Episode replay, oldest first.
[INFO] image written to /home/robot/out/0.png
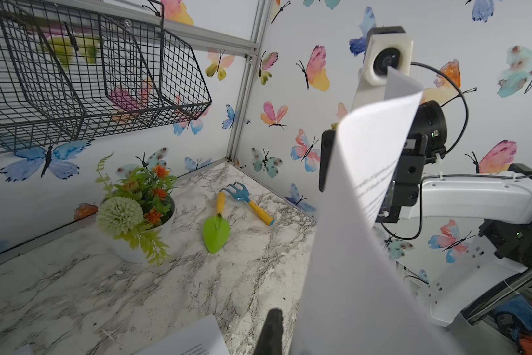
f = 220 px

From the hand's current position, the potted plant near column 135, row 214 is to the left.
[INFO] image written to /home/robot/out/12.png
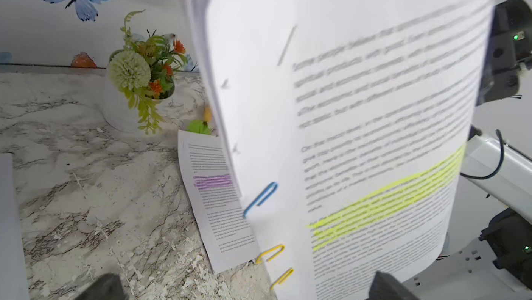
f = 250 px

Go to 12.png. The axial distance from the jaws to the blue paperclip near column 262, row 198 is 0.035 m.
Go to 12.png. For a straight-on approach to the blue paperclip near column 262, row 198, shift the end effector 0.010 m right and 0.009 m up.
